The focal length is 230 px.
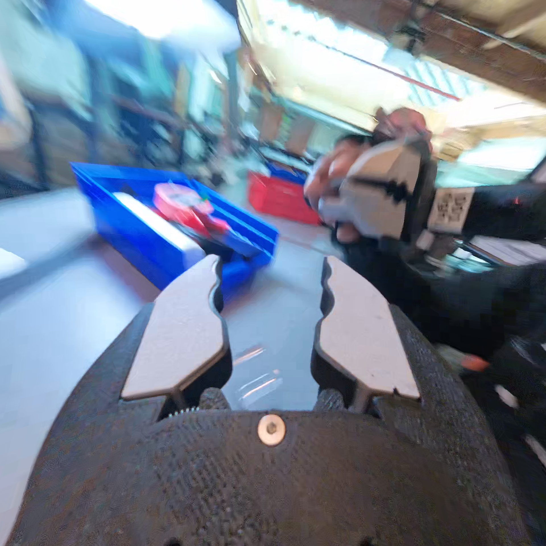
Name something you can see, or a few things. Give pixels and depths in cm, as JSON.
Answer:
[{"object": "blue bin", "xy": [133, 230], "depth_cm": 33.9}, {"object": "grey bench", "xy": [44, 325], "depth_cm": 24.8}]

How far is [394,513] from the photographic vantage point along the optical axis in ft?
0.129

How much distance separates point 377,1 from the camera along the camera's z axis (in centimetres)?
314.7

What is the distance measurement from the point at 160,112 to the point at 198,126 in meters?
0.605

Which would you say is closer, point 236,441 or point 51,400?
point 236,441

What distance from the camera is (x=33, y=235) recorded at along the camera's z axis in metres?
0.361

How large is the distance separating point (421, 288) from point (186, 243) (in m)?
0.389

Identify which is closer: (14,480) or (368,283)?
(368,283)

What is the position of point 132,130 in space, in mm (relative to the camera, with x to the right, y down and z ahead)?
(-2128, -2150, 3460)

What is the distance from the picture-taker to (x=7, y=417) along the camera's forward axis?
17.9 cm

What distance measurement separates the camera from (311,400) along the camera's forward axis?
265 millimetres

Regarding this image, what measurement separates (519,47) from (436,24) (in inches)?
41.59

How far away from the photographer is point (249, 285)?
415mm

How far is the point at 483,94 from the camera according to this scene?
13.017ft

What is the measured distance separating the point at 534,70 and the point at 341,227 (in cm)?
550.3

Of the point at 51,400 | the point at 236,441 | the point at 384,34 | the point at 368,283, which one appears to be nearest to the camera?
the point at 236,441

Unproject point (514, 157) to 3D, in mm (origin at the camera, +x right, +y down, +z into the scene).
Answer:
(4413, -2117, 4195)

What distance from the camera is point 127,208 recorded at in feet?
1.059
